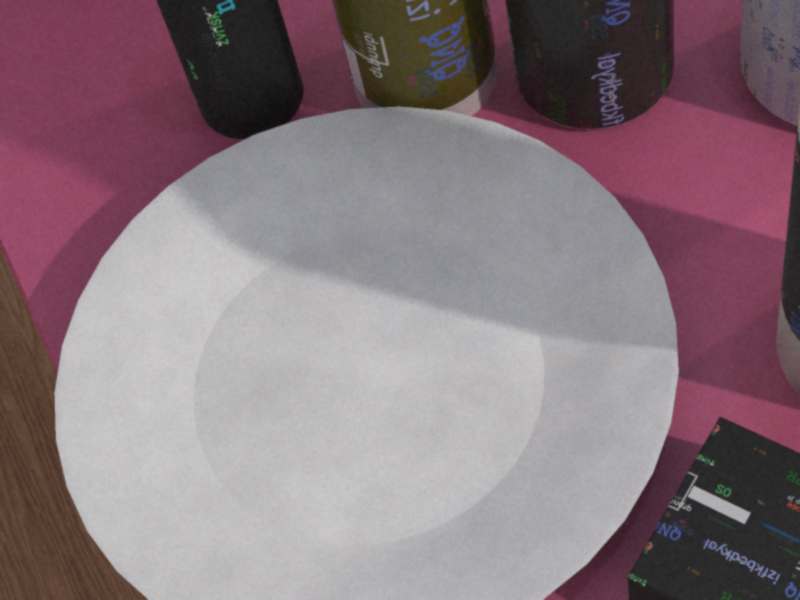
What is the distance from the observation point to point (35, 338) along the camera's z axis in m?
1.674

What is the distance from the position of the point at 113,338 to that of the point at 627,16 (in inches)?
10.24

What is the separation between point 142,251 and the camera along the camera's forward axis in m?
0.754

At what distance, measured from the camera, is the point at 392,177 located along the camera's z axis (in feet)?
2.509

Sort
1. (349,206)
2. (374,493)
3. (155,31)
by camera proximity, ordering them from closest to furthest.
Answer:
(374,493) → (349,206) → (155,31)

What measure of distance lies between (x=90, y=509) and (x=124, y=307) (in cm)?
9.9

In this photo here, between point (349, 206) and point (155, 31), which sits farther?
point (155, 31)

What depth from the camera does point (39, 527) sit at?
1.565 metres

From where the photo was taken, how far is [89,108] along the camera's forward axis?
826mm

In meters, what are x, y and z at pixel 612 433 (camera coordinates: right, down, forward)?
(0.086, 0.054, 0.680)

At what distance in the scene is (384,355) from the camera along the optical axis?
2.383 ft

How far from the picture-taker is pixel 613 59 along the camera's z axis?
0.730 metres

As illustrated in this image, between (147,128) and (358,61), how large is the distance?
0.389ft

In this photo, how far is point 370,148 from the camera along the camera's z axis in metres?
0.769

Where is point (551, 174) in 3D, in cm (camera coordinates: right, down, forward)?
(6.7, -5.5, 74.3)

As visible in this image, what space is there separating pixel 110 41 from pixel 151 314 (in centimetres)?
17.4

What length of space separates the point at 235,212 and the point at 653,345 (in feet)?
0.660

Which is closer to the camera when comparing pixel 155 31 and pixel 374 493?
pixel 374 493

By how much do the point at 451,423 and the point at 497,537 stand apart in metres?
0.058

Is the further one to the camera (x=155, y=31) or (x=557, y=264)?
(x=155, y=31)

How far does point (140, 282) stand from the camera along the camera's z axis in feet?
2.457

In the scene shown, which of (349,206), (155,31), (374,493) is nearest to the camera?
(374,493)

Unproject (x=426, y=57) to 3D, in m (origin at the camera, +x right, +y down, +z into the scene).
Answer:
(0.012, -0.107, 0.744)
